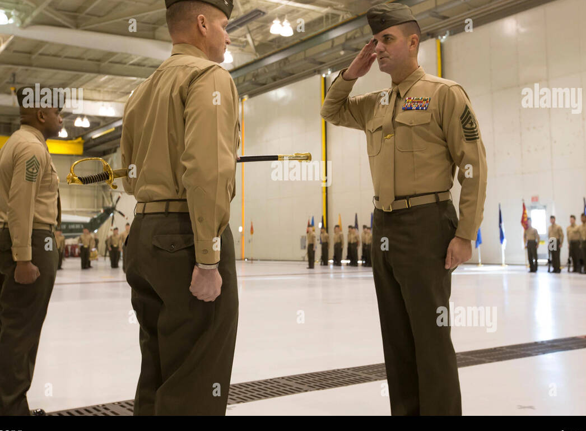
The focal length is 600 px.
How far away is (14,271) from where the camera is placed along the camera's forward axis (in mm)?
3010

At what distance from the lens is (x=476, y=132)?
2.45m

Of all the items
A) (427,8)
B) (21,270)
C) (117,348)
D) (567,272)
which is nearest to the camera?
(21,270)

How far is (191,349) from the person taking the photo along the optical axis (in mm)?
1889

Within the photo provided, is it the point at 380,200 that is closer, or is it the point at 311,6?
the point at 380,200

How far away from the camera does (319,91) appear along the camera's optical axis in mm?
23368

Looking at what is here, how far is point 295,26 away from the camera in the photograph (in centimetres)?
2154

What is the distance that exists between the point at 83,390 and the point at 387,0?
16.5 meters

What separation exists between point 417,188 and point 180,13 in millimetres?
1187

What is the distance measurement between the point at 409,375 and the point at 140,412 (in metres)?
1.15

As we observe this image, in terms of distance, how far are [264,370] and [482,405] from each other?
1584 mm

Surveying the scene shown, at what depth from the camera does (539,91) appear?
16.7 m

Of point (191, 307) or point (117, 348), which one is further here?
point (117, 348)

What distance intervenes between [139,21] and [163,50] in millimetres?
1183

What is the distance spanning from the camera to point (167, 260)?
189 cm

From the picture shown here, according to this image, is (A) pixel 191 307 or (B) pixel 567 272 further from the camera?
(B) pixel 567 272

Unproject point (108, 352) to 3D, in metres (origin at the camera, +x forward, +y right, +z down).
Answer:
(4.83, -1.48, 1.10)

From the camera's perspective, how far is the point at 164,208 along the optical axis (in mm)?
1957

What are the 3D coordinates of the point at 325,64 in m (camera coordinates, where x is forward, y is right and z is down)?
(22.90, 1.27, -5.84)

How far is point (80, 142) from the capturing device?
36259 mm

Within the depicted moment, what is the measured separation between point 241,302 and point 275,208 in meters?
17.3

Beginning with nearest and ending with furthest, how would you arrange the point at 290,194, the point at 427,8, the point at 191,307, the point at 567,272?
the point at 191,307 < the point at 567,272 < the point at 427,8 < the point at 290,194
